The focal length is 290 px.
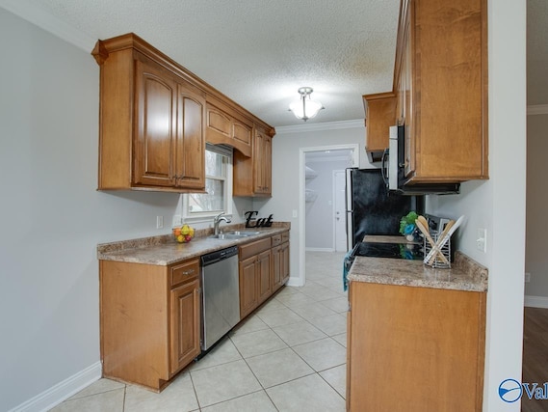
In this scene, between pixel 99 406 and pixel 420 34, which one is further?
pixel 99 406

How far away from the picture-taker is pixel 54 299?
191 cm

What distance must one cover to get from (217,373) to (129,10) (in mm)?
2534

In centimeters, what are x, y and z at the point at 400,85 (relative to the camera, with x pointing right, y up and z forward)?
(97, 93, 217)

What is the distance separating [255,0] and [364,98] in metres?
1.65

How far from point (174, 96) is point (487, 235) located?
2.42m

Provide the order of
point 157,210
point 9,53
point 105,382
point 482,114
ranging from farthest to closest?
point 157,210 > point 105,382 > point 9,53 > point 482,114

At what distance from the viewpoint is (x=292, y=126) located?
440cm

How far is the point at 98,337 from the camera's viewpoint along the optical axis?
219 cm

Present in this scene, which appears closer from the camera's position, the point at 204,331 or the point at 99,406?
the point at 99,406

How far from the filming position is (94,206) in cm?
215

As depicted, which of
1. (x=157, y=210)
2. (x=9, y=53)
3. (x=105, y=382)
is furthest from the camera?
(x=157, y=210)

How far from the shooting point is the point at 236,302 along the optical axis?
2840 mm

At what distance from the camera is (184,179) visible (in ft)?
8.55

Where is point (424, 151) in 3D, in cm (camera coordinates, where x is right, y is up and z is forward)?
(73, 27, 136)

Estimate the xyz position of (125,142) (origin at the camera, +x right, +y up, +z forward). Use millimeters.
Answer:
(-1061, 457, 2093)

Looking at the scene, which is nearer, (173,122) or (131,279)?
(131,279)

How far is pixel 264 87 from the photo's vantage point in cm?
290

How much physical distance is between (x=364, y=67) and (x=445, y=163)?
58.9 inches

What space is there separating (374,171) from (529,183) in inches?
76.9

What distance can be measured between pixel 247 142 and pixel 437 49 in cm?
278

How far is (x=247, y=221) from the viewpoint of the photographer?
14.2ft

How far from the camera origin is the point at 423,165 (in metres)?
1.36
